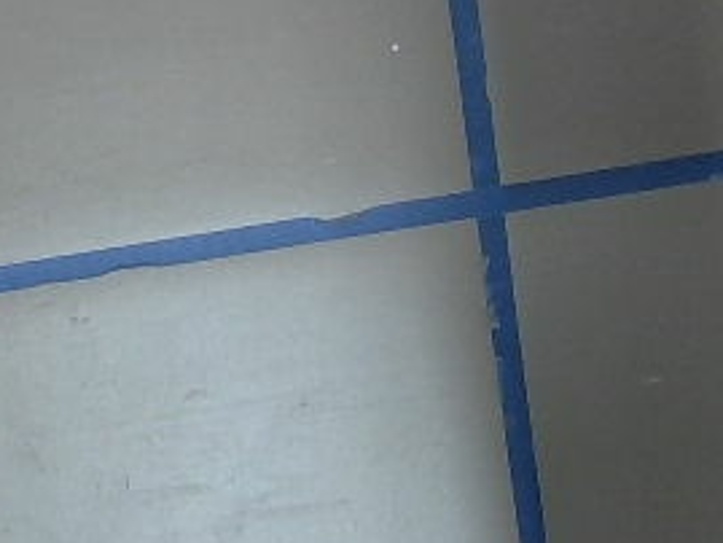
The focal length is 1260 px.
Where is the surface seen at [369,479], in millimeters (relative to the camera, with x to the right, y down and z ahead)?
(3, 78, 467)

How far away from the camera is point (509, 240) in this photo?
0.454 m

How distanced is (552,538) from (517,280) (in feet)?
0.321

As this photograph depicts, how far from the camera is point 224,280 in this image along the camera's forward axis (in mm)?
460

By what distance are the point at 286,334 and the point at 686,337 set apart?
0.472ft

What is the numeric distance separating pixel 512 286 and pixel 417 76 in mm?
82

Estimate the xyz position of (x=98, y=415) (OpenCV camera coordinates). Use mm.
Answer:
(-99, 54, 468)

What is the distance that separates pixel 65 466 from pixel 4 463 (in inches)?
0.95

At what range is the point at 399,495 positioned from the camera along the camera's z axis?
1.534ft

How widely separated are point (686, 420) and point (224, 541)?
177 mm

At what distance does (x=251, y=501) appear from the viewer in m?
0.470

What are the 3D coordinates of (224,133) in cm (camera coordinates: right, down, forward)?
(-4.9, -4.9, 45.3)

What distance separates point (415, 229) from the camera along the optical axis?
455 millimetres

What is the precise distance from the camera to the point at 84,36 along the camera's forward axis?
1.478ft

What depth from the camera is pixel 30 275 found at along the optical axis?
1.517 ft

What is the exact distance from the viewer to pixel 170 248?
459 mm

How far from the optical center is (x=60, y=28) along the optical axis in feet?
1.477

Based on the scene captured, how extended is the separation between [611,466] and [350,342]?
10.6 centimetres
